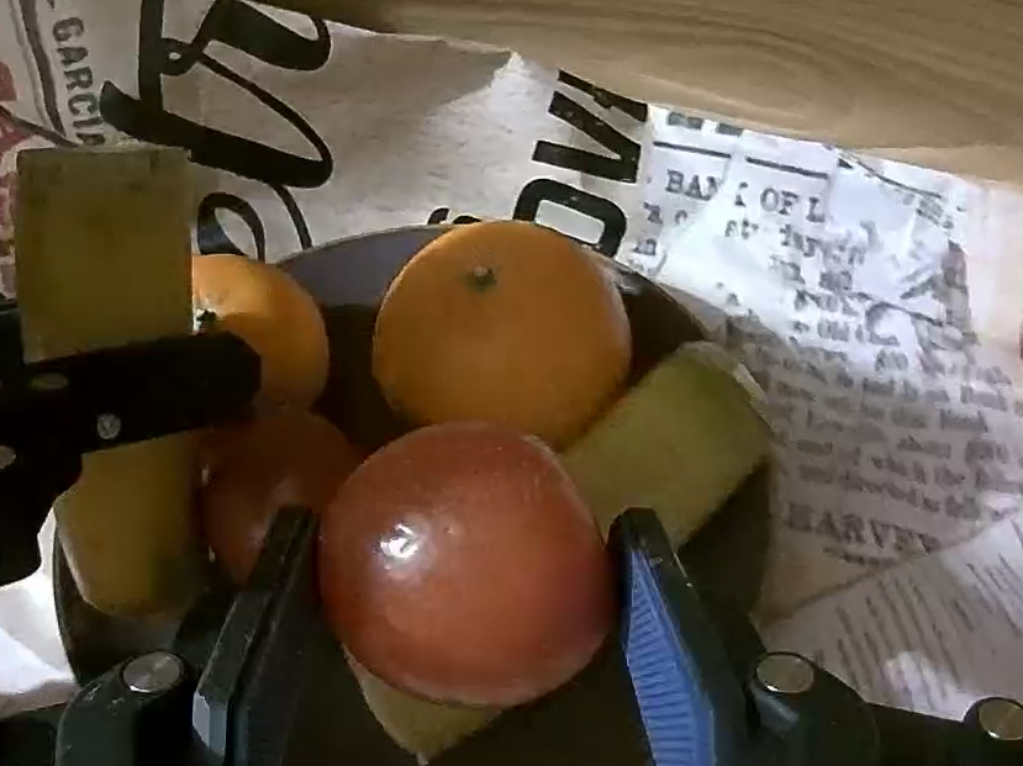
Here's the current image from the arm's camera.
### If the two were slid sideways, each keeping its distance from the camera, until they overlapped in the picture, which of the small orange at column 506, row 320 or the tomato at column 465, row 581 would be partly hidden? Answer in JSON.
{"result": "the small orange"}

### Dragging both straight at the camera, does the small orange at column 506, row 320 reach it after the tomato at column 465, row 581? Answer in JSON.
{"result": "yes"}

